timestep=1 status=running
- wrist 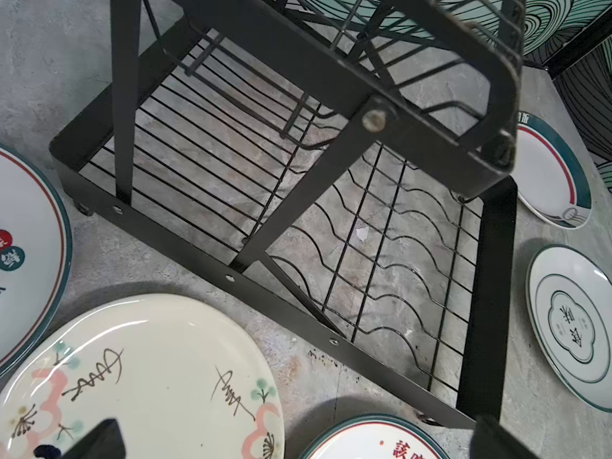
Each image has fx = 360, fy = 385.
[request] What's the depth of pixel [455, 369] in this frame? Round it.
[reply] About 40 cm
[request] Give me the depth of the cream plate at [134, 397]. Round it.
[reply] About 27 cm
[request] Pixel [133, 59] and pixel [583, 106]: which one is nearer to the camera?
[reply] Pixel [133, 59]
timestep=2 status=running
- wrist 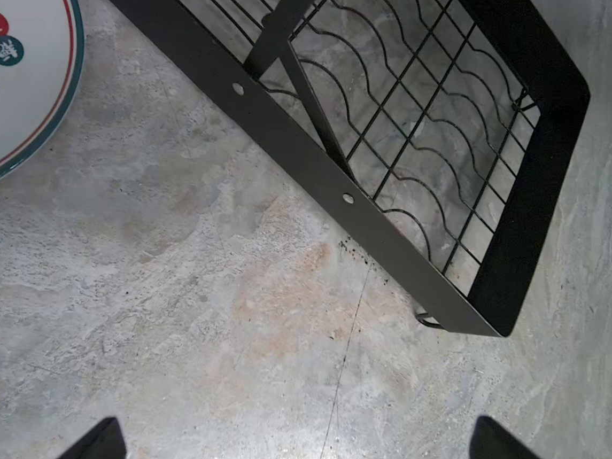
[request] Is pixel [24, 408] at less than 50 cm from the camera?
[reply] Yes
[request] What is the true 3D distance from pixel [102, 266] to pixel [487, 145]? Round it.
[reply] About 38 cm
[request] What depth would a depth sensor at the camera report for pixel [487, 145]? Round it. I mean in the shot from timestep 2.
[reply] About 39 cm
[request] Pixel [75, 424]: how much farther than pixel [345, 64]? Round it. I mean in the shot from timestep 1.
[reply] About 13 cm
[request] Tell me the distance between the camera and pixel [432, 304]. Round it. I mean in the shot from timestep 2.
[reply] About 28 cm
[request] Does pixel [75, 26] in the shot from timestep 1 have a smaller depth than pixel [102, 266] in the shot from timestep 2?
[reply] No
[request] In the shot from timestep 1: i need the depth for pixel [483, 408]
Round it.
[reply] About 33 cm
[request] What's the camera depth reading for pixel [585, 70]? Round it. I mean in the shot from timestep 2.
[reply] About 51 cm
